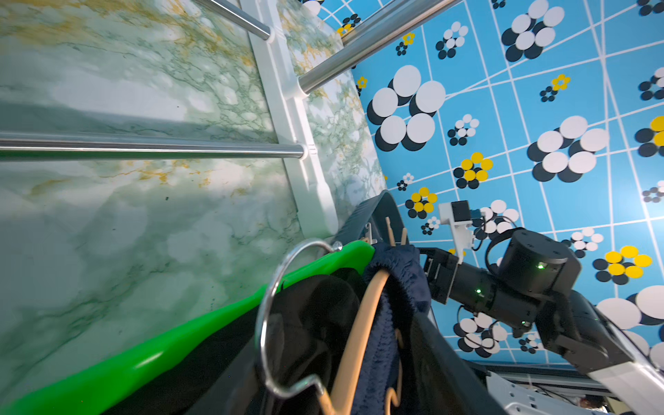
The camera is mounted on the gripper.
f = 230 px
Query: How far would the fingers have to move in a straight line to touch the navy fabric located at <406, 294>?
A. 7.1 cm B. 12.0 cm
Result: B
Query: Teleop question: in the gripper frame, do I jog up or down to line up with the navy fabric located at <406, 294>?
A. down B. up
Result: A
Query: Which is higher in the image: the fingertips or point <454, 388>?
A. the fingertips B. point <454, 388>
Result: A
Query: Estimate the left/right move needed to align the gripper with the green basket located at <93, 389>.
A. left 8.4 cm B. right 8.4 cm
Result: A
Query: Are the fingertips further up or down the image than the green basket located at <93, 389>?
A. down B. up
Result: B
